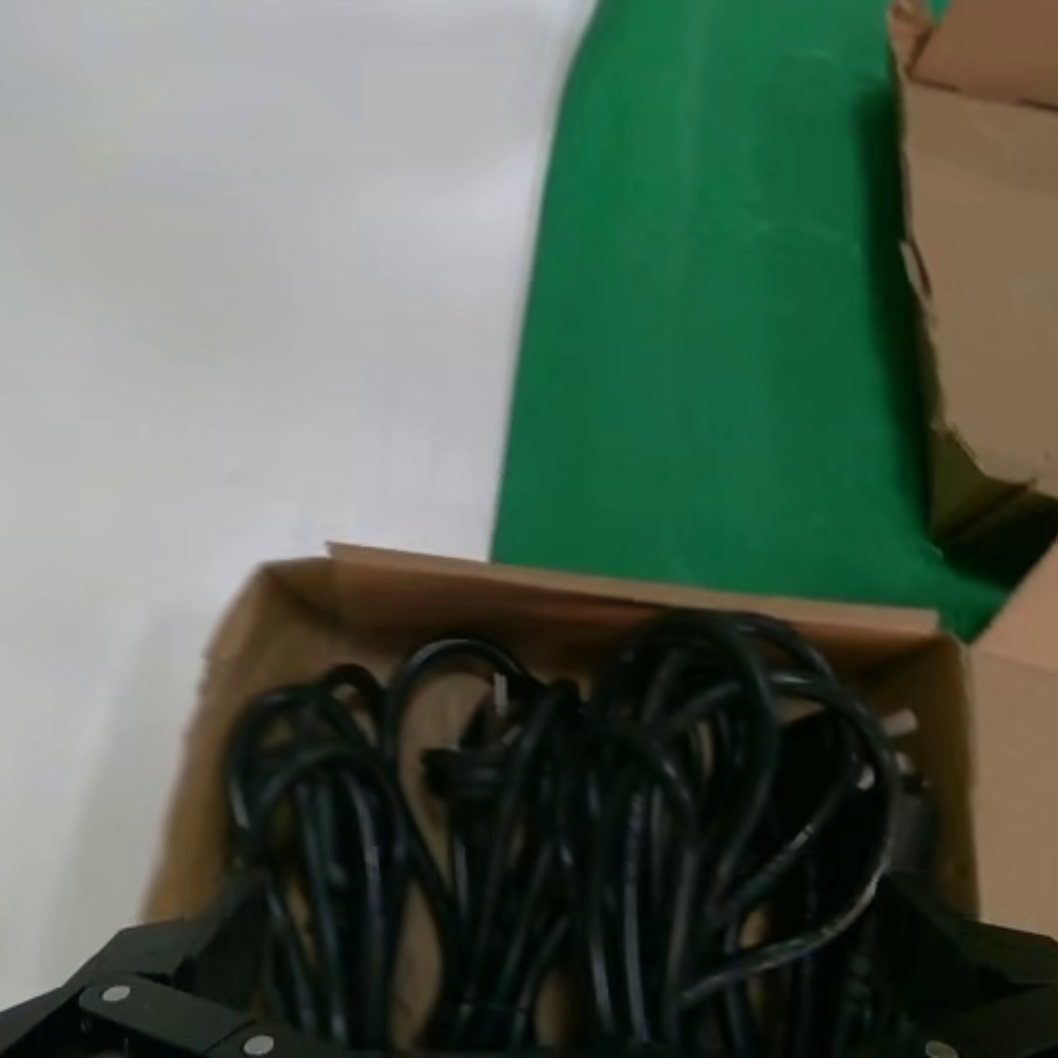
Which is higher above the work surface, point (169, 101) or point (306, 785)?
point (306, 785)
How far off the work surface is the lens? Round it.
around 0.28 m
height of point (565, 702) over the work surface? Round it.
around 0.04 m
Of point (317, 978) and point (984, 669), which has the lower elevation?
point (317, 978)
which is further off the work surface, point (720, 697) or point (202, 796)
point (720, 697)
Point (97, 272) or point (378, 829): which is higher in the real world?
point (378, 829)
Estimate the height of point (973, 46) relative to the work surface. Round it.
around 0.03 m
